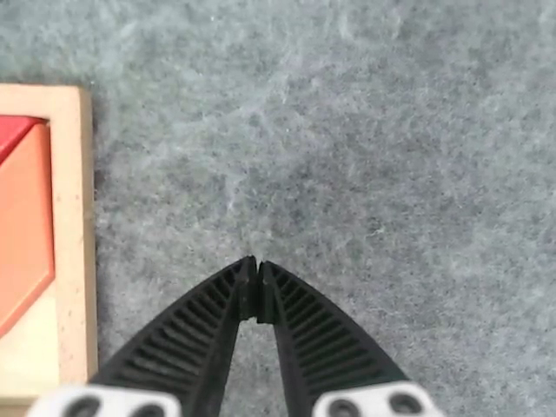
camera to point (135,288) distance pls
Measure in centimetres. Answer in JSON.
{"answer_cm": 14.1}
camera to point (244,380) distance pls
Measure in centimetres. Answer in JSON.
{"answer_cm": 14.4}
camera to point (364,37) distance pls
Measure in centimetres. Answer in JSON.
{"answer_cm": 13.4}
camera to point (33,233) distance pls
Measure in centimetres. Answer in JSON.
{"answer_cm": 12.8}
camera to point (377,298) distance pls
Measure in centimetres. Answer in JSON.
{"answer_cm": 14.3}
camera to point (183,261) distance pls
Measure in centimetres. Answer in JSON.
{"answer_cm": 14.0}
